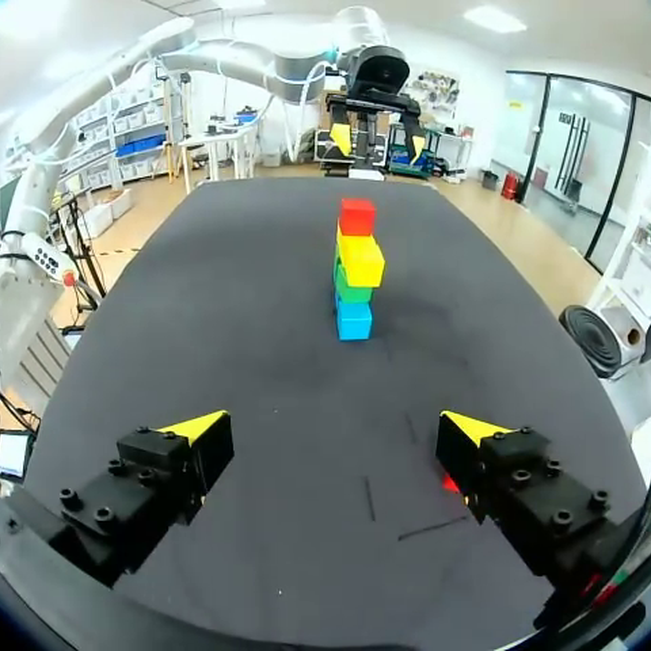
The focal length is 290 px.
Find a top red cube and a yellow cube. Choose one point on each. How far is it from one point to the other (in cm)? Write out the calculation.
Top red cube: pixel (358, 210), depth ≈ 26.5 cm
Yellow cube: pixel (361, 257), depth ≈ 25.2 cm
Difference across the image ≈ 4.9 cm
Depth difference = 26.5 - 25.2 = 1.3 cm
Straight-line distance = sqrt(difference across the image^2 + depth difference^2) = sqrt(4.9^2 + 1.3^2) = 5.1 cm
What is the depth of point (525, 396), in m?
0.254
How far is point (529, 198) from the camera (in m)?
3.561
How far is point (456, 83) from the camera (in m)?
3.221
